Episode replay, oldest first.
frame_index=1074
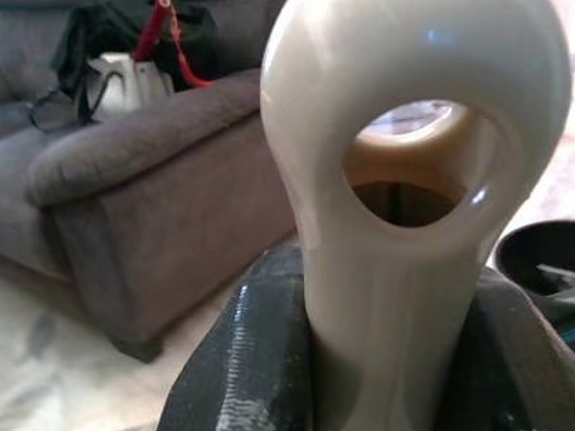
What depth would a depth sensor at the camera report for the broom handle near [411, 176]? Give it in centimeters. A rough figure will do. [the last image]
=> 7
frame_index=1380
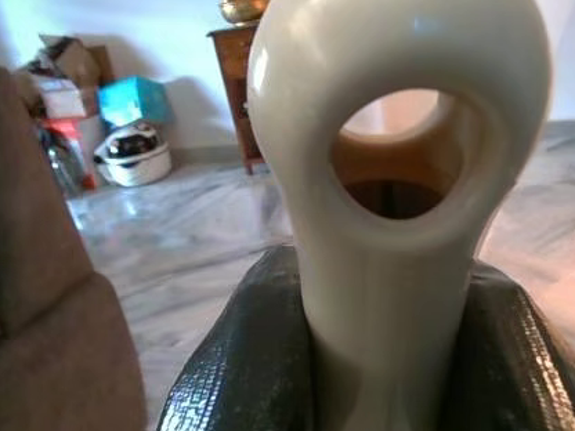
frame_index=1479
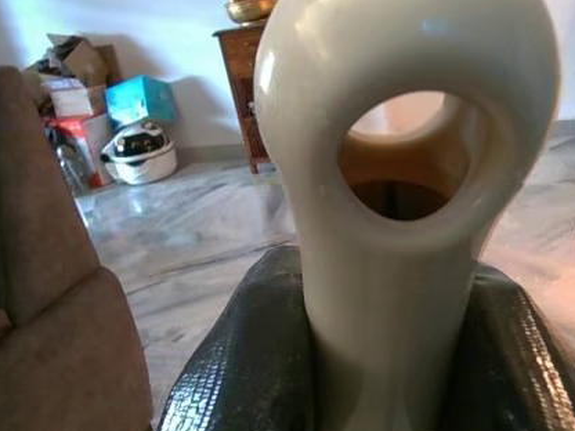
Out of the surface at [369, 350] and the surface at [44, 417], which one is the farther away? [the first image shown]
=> surface at [44, 417]
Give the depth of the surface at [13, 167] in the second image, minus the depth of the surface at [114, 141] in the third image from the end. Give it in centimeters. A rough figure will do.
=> -16
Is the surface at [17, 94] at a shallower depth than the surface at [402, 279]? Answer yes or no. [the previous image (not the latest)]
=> No
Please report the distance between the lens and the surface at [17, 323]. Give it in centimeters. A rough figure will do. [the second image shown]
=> 84
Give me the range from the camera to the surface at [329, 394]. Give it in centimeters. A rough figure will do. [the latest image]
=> 7
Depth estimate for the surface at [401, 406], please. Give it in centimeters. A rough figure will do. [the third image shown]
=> 7
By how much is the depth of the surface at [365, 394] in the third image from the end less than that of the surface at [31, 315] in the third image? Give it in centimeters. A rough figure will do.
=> 80
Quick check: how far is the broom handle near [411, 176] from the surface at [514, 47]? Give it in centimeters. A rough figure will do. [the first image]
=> 3
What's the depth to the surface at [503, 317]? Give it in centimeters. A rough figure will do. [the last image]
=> 7
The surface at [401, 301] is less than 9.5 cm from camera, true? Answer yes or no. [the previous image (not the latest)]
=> Yes
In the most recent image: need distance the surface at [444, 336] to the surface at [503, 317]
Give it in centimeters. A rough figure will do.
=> 1
